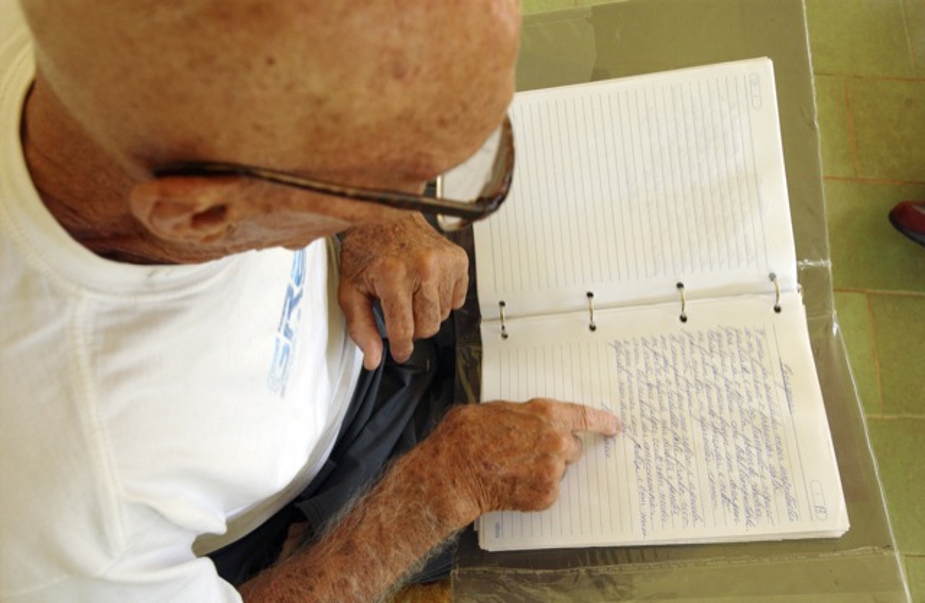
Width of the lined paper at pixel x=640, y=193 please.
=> It's about 19.6 cm across.
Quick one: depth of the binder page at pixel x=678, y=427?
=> It's about 90.5 cm away.
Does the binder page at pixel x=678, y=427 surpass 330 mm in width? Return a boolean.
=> False
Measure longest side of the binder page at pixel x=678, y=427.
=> I'd put the binder page at pixel x=678, y=427 at 28.4 cm.
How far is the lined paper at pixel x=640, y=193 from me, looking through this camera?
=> Approximately 97.2 cm.
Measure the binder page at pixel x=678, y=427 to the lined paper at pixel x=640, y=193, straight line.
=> Estimated: 21.1 cm.
